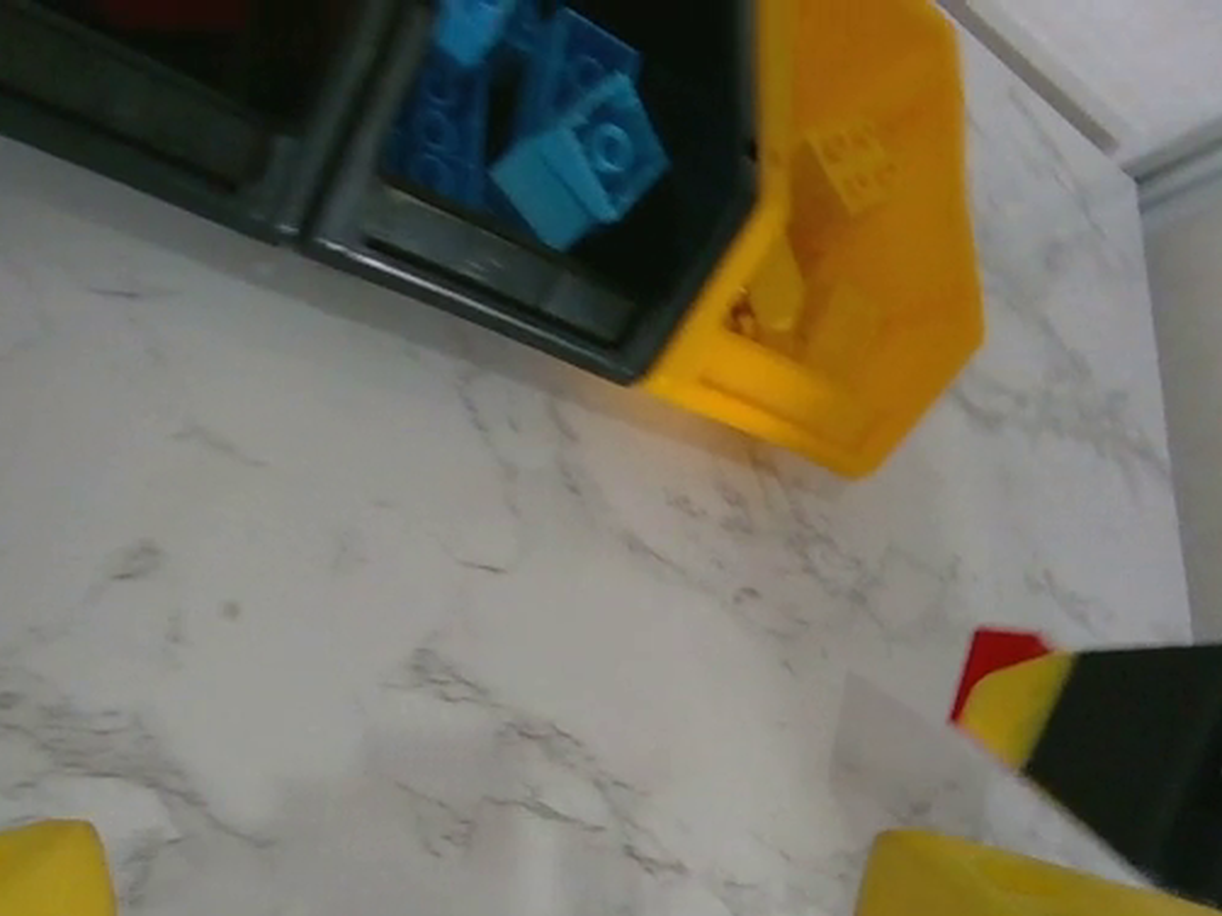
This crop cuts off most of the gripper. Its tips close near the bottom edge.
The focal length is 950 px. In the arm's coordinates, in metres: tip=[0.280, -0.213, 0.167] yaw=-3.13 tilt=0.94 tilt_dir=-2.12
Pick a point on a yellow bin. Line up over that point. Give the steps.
Yellow bin: pixel (832, 326)
Going straight down, the gripper lands at: (92, 832)
Offset right in the picture ≈ 0.229 m
Offset up in the picture ≈ 0.178 m
Picture right, in the arm's axes = (cos(yaw), sin(yaw)) = (cos(-3.13), sin(-3.13)) = (-1.000, -0.012)
Picture up, in the arm's axes = (-sin(yaw), cos(yaw)) = (0.012, -1.000)
Move = offset right × picture right + offset up × picture up = 0.229 × (-1.000, -0.012) + 0.178 × (0.012, -1.000) = (-0.227, -0.181) m
Goal = tip + move = (0.280, -0.213) + (-0.227, -0.181) = (0.053, -0.394) m
Length of the move = √((-0.227)² + (-0.181)²) = 0.290 m
Lined up to begin with (within 0.02 m)? 0.290 ≥ 0.02, so no
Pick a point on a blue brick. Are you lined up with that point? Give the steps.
Blue brick: pixel (606, 151)
Going straight down, the gripper lands at: (92, 832)
Offset right in the picture ≈ 0.119 m
Offset up in the picture ≈ 0.205 m
Picture right, in the arm's axes = (cos(yaw), sin(yaw)) = (cos(-3.13), sin(-3.13)) = (-1.000, -0.012)
Picture up, in the arm's axes = (-sin(yaw), cos(yaw)) = (0.012, -1.000)
Move = offset right × picture right + offset up × picture up = 0.119 × (-1.000, -0.012) + 0.205 × (0.012, -1.000) = (-0.117, -0.206) m
Goal = tip + move = (0.280, -0.213) + (-0.117, -0.206) = (0.163, -0.419) m
Length of the move = √((-0.117)² + (-0.206)²) = 0.237 m
Lined up (within 0.02 m)? 0.237 ≥ 0.02, so no
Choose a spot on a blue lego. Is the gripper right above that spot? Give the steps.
Blue lego: pixel (443, 122)
Going straight down, the gripper lands at: (92, 832)
Offset right in the picture ≈ 0.072 m
Offset up in the picture ≈ 0.206 m
Picture right, in the arm's axes = (cos(yaw), sin(yaw)) = (cos(-3.13), sin(-3.13)) = (-1.000, -0.012)
Picture up, in the arm's axes = (-sin(yaw), cos(yaw)) = (0.012, -1.000)
Move = offset right × picture right + offset up × picture up = 0.072 × (-1.000, -0.012) + 0.206 × (0.012, -1.000) = (-0.070, -0.207) m
Goal = tip + move = (0.280, -0.213) + (-0.070, -0.207) = (0.210, -0.420) m
Length of the move = √((-0.070)² + (-0.207)²) = 0.219 m
Lined up (within 0.02 m)? 0.219 ≥ 0.02, so no
